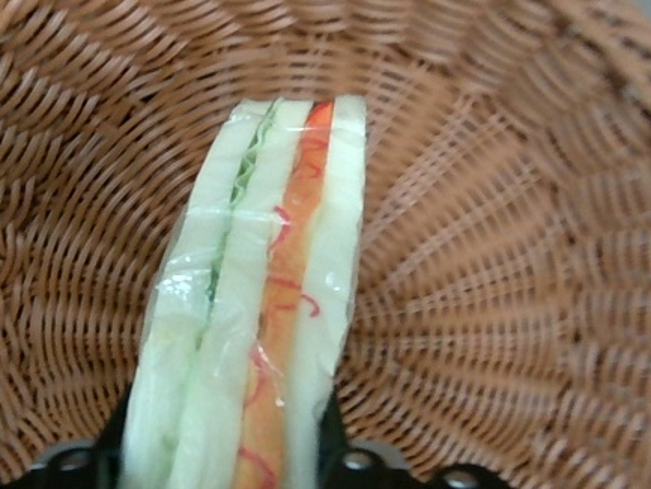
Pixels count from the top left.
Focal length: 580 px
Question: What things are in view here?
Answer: I can see a wrapped sandwich, a woven wicker basket and parts of a black gripper.

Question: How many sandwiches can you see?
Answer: There is one sandwich.

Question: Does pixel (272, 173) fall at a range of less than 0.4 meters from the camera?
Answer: Yes

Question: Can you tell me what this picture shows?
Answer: A sandwich in clear wrapping, with green and orange-red fillings between pale slices, is at the black gripper in front of a brown woven basket.

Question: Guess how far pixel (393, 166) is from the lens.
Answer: 0.221 meters

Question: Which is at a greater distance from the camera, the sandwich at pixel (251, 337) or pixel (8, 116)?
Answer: Pixel (8, 116)

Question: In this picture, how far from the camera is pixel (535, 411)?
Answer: 0.239 meters

